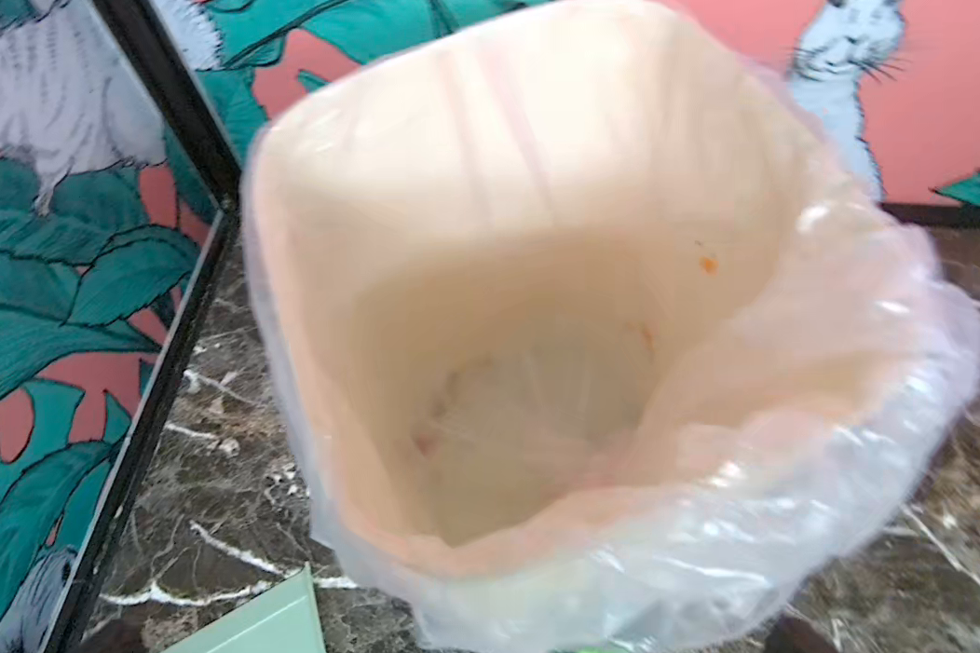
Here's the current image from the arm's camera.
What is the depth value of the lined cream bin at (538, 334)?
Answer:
50 cm
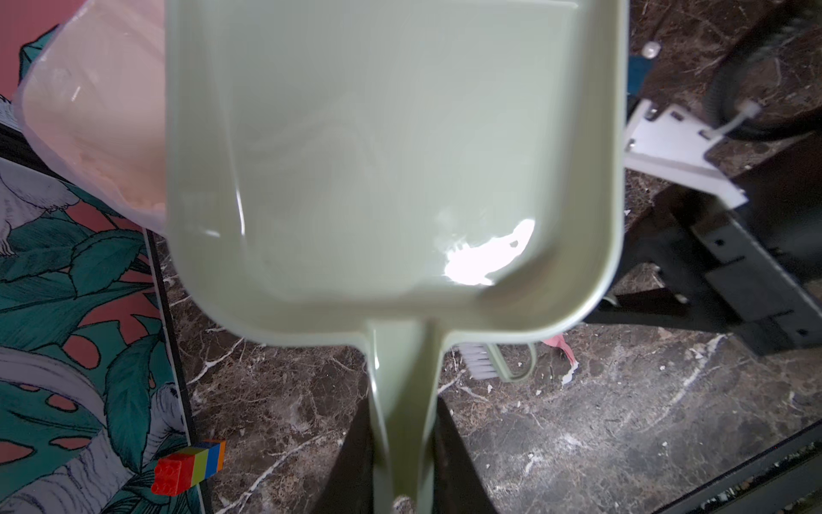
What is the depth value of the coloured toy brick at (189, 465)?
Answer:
34 cm
